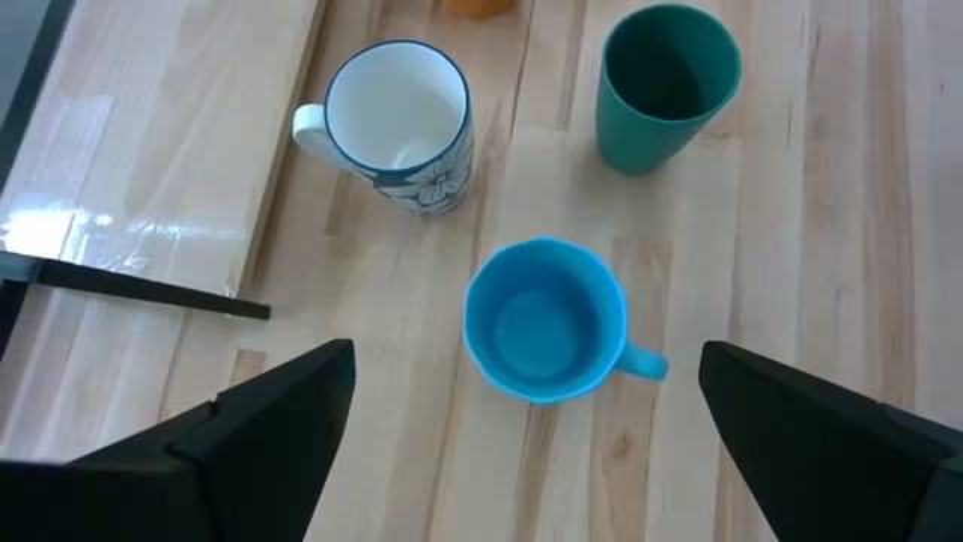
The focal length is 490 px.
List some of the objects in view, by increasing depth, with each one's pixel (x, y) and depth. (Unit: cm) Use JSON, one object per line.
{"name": "black metal bracket", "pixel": [14, 267], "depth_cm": 19.1}
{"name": "white floral mug", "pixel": [396, 115], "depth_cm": 29.8}
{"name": "green cup", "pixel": [668, 70], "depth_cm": 32.5}
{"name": "blue mug", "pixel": [545, 319], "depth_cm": 34.7}
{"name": "wooden board", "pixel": [157, 131], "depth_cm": 35.4}

